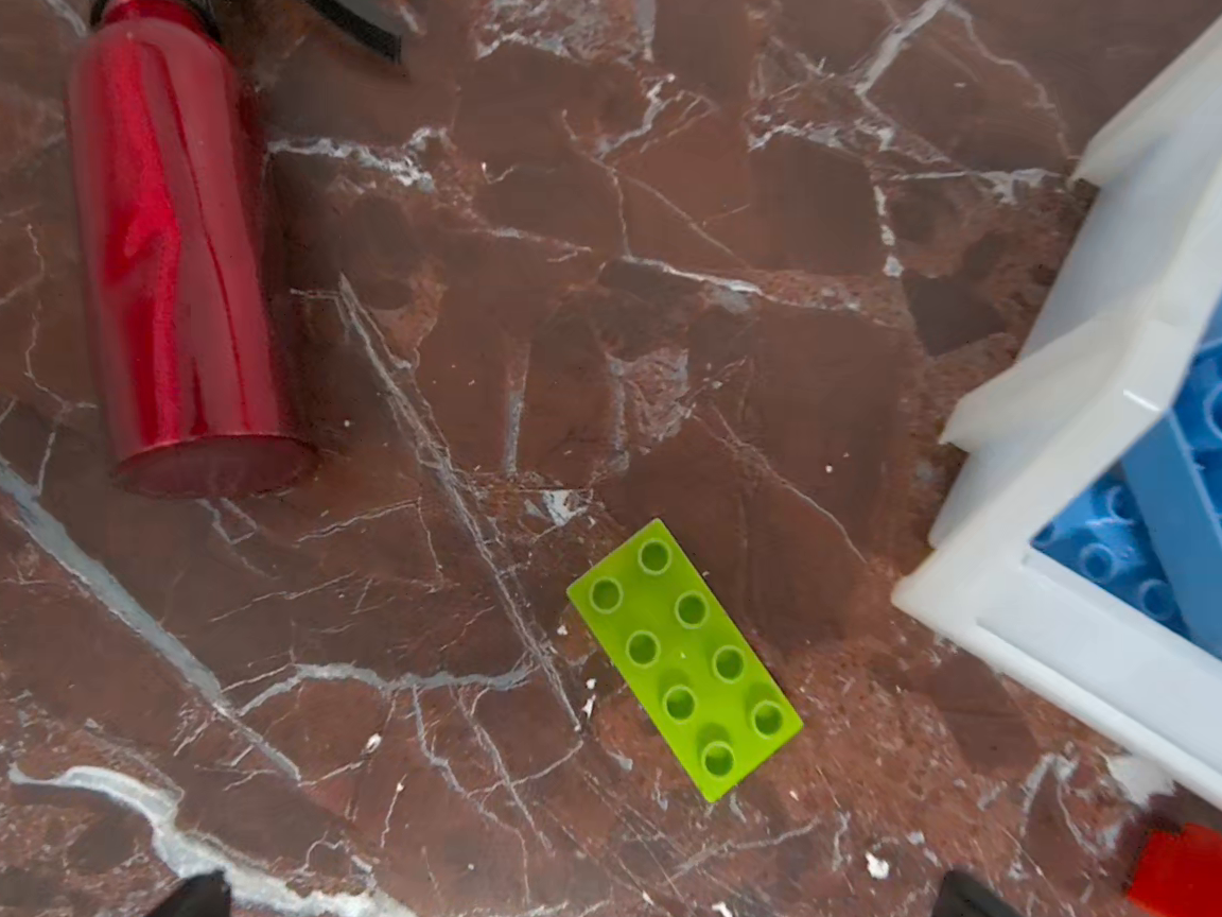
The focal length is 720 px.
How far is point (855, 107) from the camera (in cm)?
22.3
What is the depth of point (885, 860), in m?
0.190
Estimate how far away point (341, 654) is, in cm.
19.7
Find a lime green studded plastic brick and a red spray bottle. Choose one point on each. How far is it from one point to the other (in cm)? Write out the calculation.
Lime green studded plastic brick: at (711, 697), depth: about 18.7 cm
Red spray bottle: at (159, 105), depth: about 17.5 cm
Difference across the image: about 19.5 cm
Depth difference = 18.7 - 17.5 = 1.2 cm
Distance = sqrt(difference across the image^2 + depth difference^2) = sqrt(19.5^2 + 1.2^2) = 19.5 cm
